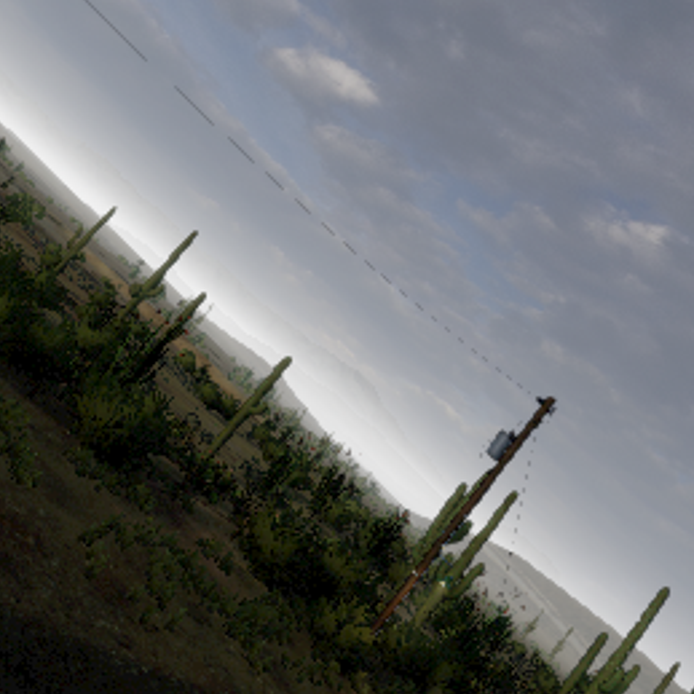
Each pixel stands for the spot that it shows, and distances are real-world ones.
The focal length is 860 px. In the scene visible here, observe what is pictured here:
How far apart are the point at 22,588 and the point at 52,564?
1570 mm

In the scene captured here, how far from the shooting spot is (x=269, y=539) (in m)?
21.6

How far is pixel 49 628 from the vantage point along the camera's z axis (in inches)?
421

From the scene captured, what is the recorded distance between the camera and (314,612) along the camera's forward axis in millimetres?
21420

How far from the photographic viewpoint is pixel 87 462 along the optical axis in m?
17.4

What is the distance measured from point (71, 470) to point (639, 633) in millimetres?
37790

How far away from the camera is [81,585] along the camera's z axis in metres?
13.0

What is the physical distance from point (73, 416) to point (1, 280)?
3.78m

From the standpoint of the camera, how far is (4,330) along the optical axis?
17.2 metres

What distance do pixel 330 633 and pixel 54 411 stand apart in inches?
314

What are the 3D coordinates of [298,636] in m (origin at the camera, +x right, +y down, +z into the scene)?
(-1.16, 6.30, 20.98)

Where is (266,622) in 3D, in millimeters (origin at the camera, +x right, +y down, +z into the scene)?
(-1795, 5722, 19877)

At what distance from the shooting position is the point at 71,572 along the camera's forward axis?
13.0m

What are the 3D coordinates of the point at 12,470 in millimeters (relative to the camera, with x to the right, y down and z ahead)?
(-5476, 1911, 14252)

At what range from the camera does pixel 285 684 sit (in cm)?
1748

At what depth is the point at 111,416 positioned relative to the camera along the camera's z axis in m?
18.6
